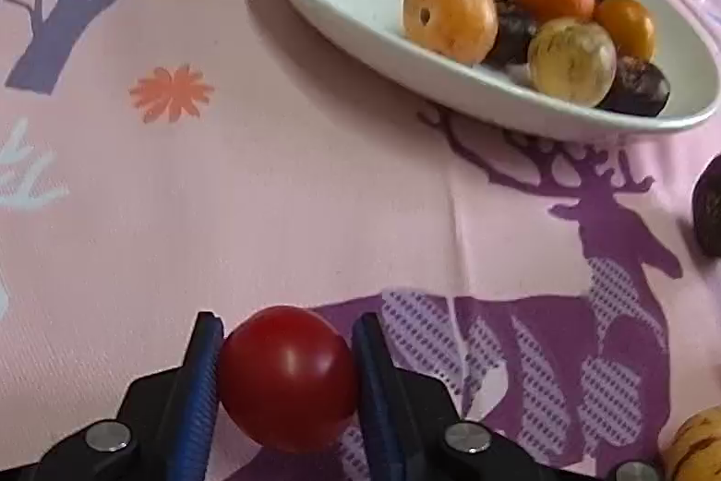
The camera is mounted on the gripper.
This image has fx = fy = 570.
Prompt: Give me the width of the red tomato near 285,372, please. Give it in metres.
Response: 0.029 m.

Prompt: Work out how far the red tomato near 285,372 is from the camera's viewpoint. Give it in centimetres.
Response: 10.2 cm.

